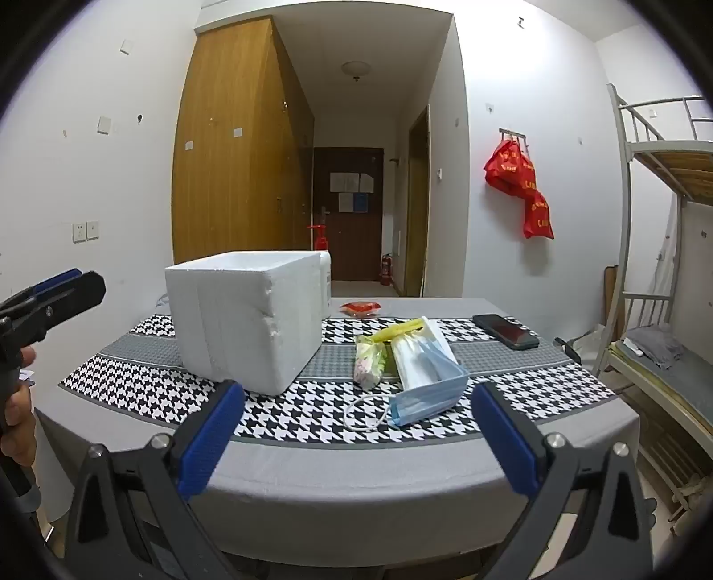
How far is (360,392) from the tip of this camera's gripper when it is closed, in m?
0.23

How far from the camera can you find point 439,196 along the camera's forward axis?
6.154 ft

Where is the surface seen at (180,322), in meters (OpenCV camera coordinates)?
(-0.247, 0.026, 0.325)

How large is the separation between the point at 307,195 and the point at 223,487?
373.5cm

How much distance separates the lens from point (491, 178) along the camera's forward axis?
50.06 inches

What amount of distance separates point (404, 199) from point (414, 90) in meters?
1.35

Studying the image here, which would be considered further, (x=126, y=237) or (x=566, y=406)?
(x=126, y=237)

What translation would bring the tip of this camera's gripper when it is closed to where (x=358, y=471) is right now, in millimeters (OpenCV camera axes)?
(1, 119, 90)

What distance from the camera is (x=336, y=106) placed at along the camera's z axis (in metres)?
3.08

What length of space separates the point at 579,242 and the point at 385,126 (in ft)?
10.71

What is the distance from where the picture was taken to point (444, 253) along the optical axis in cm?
181.7

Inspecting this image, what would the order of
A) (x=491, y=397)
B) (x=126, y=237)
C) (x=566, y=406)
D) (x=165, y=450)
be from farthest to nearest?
(x=126, y=237) → (x=566, y=406) → (x=491, y=397) → (x=165, y=450)

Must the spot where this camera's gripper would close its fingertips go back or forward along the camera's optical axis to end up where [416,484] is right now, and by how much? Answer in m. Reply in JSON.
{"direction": "forward", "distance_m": 0.072}

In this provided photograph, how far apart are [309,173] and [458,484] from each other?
3.96m

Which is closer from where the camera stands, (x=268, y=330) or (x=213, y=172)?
(x=268, y=330)

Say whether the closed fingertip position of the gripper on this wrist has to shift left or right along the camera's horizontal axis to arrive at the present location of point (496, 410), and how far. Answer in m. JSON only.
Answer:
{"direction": "right", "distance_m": 0.048}

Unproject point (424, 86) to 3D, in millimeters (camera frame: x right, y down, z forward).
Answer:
(635, -2034, 1899)

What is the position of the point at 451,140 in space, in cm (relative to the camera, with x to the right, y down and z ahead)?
(63.5, -109.6, 151.8)

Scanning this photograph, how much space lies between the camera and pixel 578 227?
140.2 cm

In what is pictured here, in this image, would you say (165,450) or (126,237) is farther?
(126,237)

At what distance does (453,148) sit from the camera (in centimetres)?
151.5

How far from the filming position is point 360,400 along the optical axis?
0.33 meters

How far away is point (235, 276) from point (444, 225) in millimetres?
1795

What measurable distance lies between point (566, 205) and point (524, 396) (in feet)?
5.82

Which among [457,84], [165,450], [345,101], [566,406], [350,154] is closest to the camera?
[165,450]

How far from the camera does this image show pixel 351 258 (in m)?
4.12

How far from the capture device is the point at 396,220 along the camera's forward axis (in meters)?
3.63
